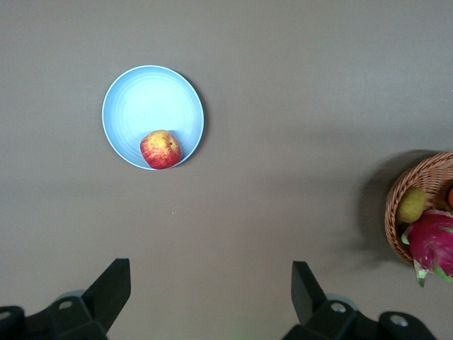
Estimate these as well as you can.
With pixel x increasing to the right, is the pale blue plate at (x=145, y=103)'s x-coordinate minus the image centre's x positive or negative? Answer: negative
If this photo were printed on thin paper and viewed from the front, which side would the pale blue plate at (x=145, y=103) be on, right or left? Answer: left
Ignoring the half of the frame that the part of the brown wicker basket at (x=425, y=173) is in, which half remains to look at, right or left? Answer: left
